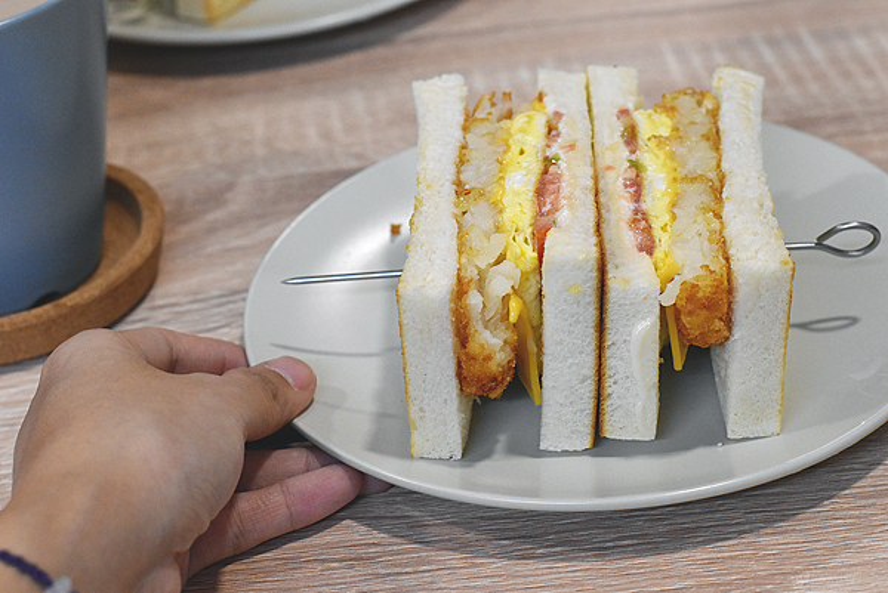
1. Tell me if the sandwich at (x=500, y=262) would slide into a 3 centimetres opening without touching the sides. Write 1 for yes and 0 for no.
0
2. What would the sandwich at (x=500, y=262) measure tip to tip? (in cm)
11.4 centimetres or so.
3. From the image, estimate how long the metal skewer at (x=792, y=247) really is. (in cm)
My estimate is 19.6 centimetres.
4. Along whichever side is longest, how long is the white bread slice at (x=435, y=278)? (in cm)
Maybe 11.5 centimetres.
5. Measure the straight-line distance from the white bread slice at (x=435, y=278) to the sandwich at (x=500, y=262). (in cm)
Straight line: 2.7 centimetres.
